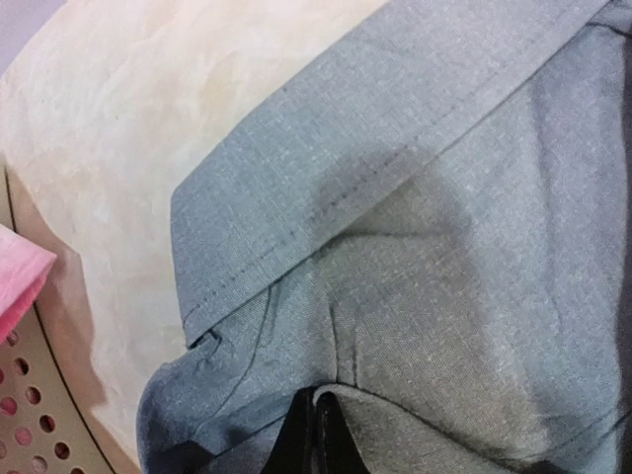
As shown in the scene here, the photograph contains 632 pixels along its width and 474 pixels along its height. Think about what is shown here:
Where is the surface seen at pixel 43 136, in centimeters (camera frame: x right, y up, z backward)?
(-14.0, 4.9, -13.0)

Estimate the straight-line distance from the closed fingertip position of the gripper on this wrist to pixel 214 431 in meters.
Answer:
0.036

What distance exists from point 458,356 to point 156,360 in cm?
10.5

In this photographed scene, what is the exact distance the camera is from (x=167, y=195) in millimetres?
109

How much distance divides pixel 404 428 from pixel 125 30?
0.608 feet

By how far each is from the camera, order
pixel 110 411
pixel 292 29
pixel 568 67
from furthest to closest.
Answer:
pixel 110 411 → pixel 292 29 → pixel 568 67

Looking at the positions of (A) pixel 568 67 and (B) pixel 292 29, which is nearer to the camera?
(A) pixel 568 67

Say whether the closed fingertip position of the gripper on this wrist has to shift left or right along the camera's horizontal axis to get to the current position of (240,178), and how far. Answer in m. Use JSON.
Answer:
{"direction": "left", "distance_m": 0.021}

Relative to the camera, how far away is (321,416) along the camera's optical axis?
7.7 centimetres

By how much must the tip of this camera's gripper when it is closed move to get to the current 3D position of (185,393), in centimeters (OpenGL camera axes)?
(-4.2, 0.0, -0.2)

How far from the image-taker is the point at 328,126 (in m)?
0.087

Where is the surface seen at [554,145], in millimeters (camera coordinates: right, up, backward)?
(63, 22, -70)

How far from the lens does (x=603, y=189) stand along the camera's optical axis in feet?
0.214

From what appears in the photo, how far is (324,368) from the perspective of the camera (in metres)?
0.088

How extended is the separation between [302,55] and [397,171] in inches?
1.93

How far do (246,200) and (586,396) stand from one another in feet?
0.381

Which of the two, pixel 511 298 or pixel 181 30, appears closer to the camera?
pixel 511 298

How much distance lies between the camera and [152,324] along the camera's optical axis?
112mm

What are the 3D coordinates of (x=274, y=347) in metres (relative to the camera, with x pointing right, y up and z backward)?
(-0.011, -0.033, -0.091)

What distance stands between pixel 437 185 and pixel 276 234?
1.76 inches

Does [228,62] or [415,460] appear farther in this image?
[228,62]

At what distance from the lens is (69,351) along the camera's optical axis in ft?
0.419

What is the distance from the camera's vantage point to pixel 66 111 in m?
0.125

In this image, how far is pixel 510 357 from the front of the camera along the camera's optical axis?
0.075 meters

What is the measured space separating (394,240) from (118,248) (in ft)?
0.334

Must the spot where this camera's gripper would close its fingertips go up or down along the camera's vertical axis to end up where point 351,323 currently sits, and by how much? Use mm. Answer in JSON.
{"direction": "up", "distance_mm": 28}

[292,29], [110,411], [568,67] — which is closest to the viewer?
[568,67]
